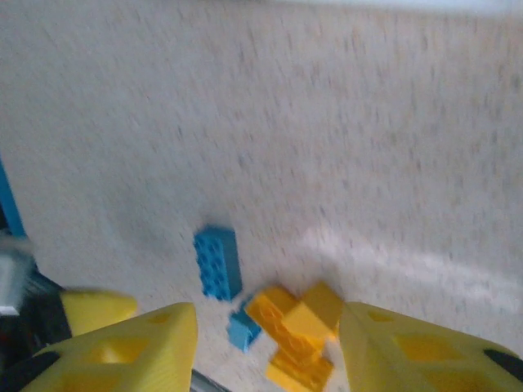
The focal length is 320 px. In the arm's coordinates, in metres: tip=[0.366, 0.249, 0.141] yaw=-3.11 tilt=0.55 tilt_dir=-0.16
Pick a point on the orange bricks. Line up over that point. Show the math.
Orange bricks: at (294, 326)
Going straight down, the gripper lands at: (375, 190)
Gap right in the image ≈ -0.039 m
Gap up in the image ≈ -0.104 m
Image right, in the arm's axes = (cos(yaw), sin(yaw)) = (cos(-3.11), sin(-3.11)) = (-1.000, -0.032)
Image up, in the arm's axes = (-sin(yaw), cos(yaw)) = (0.032, -1.000)
Move = gap right × image right + gap up × image up = -0.039 × (-1.000, -0.032) + (-0.104) × (0.032, -1.000) = (0.036, 0.105) m
Goal = tip + move = (0.366, 0.249) + (0.036, 0.105) = (0.402, 0.354) m
Distance to move = √(0.036² + 0.105²) = 0.111 m
Lined up already (within 0.02 m)? 0.111 ≥ 0.02, so no
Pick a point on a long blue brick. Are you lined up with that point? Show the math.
Long blue brick: at (217, 261)
Going straight down, the gripper lands at: (375, 190)
Gap right in the image ≈ -0.117 m
Gap up in the image ≈ -0.077 m
Image right, in the arm's axes = (cos(yaw), sin(yaw)) = (cos(-3.11), sin(-3.11)) = (-1.000, -0.032)
Image up, in the arm's axes = (-sin(yaw), cos(yaw)) = (0.032, -1.000)
Move = gap right × image right + gap up × image up = -0.117 × (-1.000, -0.032) + (-0.077) × (0.032, -1.000) = (0.115, 0.081) m
Goal = tip + move = (0.366, 0.249) + (0.115, 0.081) = (0.481, 0.330) m
Distance to move = √(0.115² + 0.081²) = 0.141 m
Lined up (within 0.02 m)? 0.141 ≥ 0.02, so no
